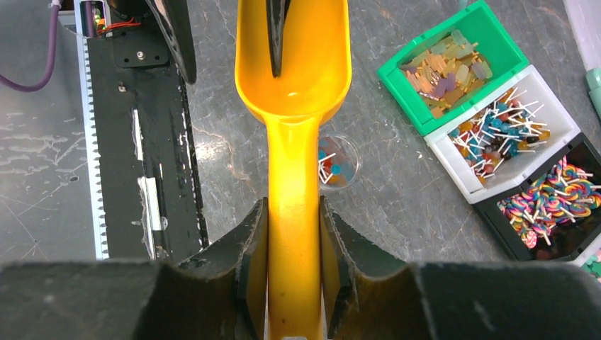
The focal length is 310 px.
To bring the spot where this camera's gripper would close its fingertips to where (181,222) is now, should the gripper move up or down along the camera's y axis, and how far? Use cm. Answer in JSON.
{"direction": "down", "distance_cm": 5.0}

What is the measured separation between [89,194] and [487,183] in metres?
0.548

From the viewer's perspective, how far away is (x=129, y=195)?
15.52 inches

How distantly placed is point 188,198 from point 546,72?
0.640 metres

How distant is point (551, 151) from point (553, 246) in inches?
5.45

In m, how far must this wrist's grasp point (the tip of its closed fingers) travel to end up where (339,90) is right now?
0.061

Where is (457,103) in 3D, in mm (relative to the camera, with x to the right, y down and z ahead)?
(239, -102, 460)

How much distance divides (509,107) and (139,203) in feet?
1.803

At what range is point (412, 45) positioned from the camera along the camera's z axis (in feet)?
1.370

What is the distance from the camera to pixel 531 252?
441 millimetres

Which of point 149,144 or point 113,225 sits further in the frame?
point 149,144

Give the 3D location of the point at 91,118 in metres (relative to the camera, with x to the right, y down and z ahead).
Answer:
(-0.275, -0.069, 0.402)

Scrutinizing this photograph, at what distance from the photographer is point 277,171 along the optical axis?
13.3 cm

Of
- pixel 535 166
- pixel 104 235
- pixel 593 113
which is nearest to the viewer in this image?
pixel 104 235

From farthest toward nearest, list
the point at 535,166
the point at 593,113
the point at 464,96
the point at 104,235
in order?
the point at 593,113 → the point at 464,96 → the point at 535,166 → the point at 104,235

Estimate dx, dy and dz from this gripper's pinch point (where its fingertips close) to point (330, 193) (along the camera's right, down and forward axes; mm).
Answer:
(47, 16, 292)

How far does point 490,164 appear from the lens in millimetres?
466

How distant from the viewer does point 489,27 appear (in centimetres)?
44.9

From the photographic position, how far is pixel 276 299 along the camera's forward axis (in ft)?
0.393

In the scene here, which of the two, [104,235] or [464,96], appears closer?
[104,235]

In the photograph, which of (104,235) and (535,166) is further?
(535,166)

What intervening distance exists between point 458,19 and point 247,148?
1.150 feet

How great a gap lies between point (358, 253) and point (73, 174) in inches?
16.95

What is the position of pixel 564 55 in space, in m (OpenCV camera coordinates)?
(0.484, -0.211, 0.555)

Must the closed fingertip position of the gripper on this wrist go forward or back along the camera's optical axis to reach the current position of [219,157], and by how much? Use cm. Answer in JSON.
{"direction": "forward", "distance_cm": 27.5}

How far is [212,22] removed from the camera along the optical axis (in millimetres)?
456

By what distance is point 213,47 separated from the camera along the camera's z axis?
450mm
